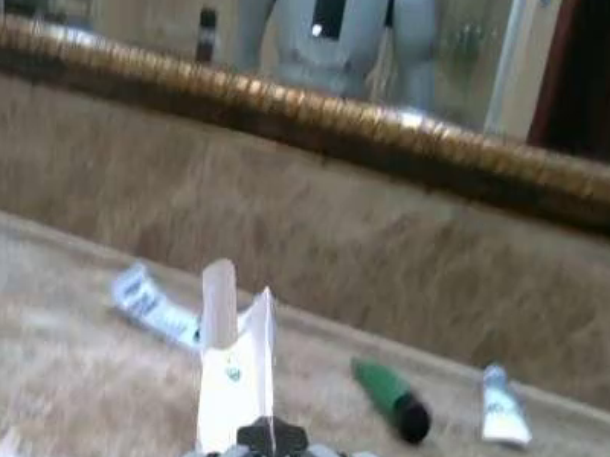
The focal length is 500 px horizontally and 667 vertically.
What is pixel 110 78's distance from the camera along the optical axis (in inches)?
21.23

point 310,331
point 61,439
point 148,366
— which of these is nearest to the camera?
point 61,439

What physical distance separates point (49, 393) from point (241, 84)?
0.312 m

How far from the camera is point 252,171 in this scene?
0.541 meters

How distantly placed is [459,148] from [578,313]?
172mm

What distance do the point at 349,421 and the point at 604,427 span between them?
27.9cm

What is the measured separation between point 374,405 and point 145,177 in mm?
318

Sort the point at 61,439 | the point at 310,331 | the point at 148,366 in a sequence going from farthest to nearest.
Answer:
the point at 310,331 → the point at 148,366 → the point at 61,439

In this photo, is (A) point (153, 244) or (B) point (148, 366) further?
(A) point (153, 244)

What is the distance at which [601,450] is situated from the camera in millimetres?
450

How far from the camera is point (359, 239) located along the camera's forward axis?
0.536 m

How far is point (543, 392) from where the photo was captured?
1.748 feet

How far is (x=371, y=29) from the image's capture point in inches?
52.35

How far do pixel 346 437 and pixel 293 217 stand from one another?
22.7 centimetres

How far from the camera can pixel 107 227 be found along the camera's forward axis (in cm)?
56.2

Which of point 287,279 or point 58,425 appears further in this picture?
point 287,279

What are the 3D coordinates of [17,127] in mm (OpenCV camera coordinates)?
(-344, -92, 563)

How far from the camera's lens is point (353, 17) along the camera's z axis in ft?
4.312

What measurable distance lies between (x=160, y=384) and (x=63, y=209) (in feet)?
1.005

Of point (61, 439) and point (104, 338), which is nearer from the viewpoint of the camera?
point (61, 439)

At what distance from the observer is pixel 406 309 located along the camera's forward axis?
1.764ft

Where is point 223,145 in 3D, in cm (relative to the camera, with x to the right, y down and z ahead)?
(-9.1, -6.7, 54.1)

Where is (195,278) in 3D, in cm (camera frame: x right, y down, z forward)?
(-12.6, 4.3, 55.6)
